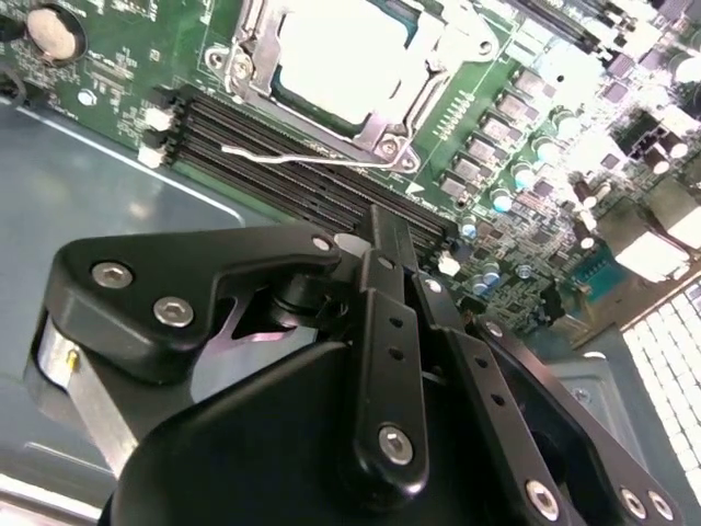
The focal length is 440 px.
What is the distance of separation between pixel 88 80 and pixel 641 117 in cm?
23.9

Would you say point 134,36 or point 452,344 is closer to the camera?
point 452,344

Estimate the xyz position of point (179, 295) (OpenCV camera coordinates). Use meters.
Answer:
(-0.029, 0.006, 0.074)

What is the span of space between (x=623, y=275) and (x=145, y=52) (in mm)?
238

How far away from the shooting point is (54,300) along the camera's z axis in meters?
0.068

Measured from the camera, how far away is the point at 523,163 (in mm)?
189

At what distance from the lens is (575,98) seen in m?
0.170

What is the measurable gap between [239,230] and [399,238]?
5.9 centimetres

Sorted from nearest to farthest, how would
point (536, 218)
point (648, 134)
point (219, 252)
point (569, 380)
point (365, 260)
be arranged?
point (219, 252), point (365, 260), point (648, 134), point (569, 380), point (536, 218)

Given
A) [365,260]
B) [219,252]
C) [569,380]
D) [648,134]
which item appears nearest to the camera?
[219,252]

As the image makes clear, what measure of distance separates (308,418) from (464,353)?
0.039 m

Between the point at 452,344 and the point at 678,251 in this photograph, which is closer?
the point at 452,344

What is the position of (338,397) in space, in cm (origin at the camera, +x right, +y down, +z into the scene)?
(-0.2, 2.3, 7.5)

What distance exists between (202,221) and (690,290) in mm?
213

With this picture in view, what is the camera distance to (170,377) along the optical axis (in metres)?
0.071

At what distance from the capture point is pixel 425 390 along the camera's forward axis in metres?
0.088

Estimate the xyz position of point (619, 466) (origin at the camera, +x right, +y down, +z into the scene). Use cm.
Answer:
(5.3, 4.0, 8.4)

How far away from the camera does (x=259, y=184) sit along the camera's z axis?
0.216m

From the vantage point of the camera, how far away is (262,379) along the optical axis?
7.2 centimetres

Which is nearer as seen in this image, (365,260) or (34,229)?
(365,260)

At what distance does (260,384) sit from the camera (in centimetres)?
7.1

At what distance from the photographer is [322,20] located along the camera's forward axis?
0.160 m
